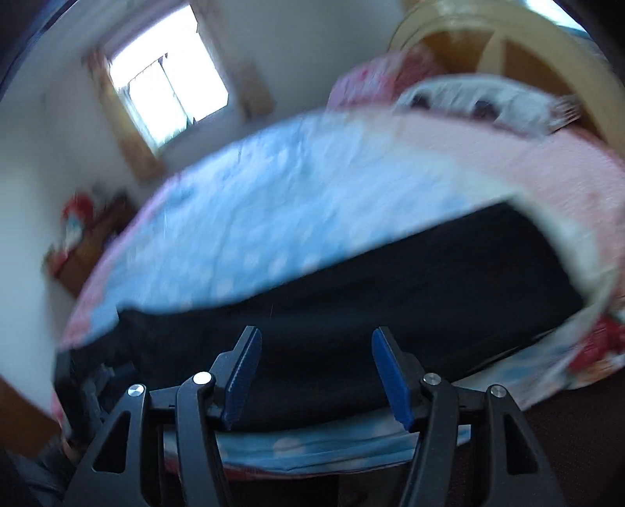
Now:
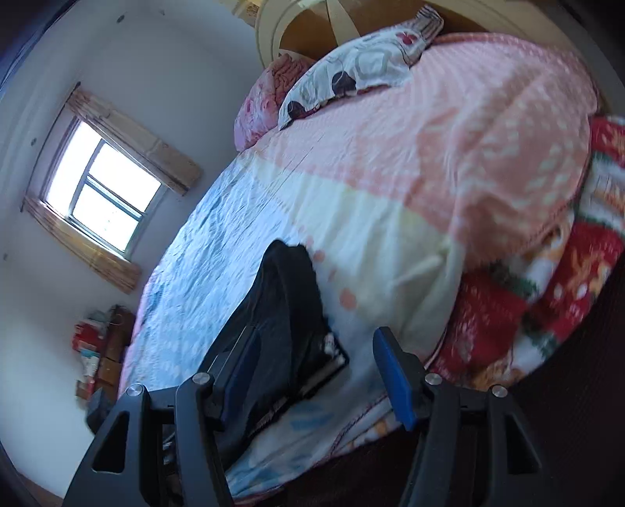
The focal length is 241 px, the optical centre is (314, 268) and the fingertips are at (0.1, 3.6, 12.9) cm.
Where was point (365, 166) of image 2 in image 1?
[537, 189]
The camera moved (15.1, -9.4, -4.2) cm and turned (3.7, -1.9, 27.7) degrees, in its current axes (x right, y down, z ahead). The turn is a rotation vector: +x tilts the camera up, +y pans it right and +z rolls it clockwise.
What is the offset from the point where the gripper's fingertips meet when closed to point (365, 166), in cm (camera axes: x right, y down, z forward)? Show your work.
Match in image 1: (537, 189)
Lens distortion: too large to triangulate
Estimated depth ≈ 22.3 cm
Right of the camera ≈ 5.0 cm
Down from the camera ≈ -10.3 cm
Offset = (right, down, depth) − fingertips = (5.0, -10.3, 22.3) − (0.1, 3.6, 12.9) = (4.9, -13.9, 9.4) cm
Between the fingers? no
